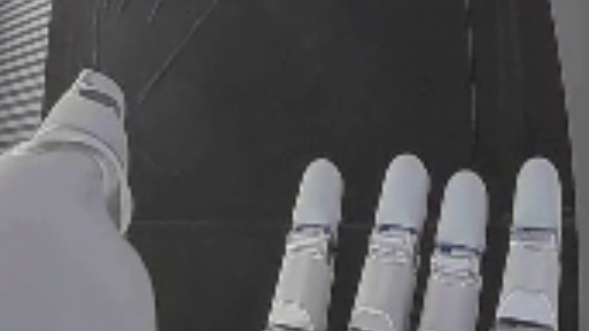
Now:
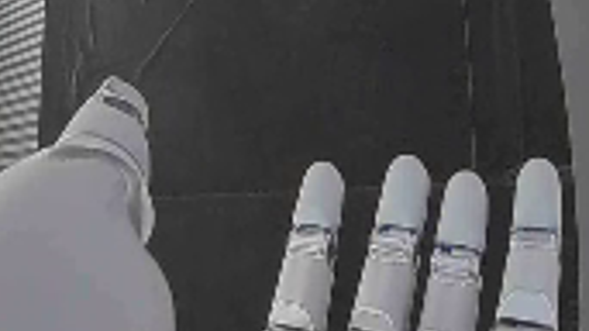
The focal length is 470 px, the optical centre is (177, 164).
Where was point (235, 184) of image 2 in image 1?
[236, 214]
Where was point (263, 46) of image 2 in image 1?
[268, 77]
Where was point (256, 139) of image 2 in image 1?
[258, 170]
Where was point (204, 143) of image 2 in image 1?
[206, 171]
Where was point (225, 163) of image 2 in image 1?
[227, 193]
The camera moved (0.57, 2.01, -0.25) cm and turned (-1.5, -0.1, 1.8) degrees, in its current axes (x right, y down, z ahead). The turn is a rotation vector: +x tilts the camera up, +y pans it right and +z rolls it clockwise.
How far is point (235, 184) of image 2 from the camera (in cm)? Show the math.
In image 1: (236, 214)
Lens distortion: too large to triangulate
Estimated depth ≈ 96.5 cm
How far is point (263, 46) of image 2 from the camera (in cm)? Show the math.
In image 1: (268, 77)
Lens distortion: too large to triangulate
Estimated depth ≈ 95.3 cm
